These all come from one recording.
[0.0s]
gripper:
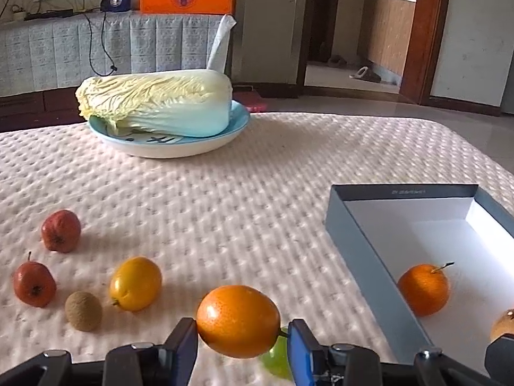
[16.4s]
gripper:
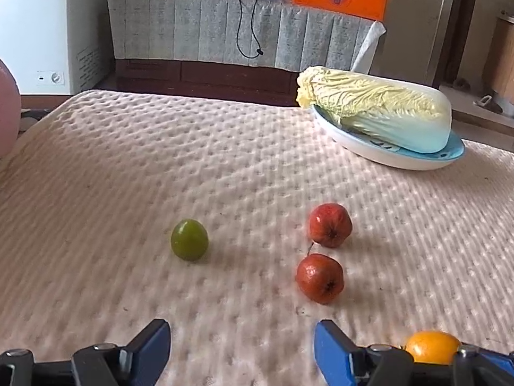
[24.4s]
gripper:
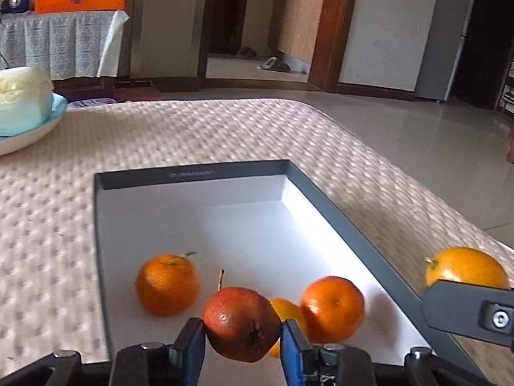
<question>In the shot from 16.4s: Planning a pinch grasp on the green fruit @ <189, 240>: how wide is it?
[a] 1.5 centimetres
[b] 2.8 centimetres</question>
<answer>b</answer>
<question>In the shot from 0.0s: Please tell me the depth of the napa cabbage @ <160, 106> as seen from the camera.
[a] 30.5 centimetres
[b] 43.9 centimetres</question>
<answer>b</answer>
